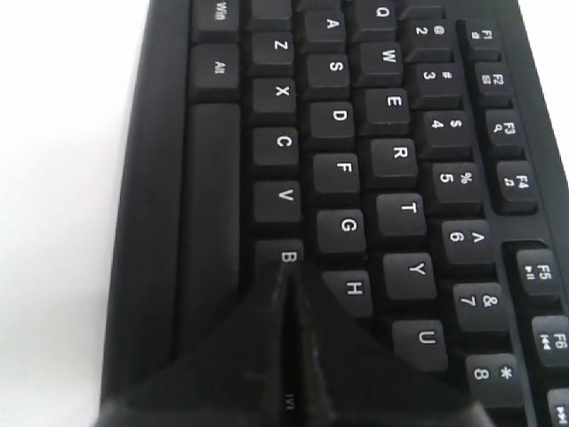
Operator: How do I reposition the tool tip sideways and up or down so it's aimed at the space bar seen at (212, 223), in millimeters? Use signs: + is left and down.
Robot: (+23, -20)
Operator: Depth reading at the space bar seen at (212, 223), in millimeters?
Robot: 132
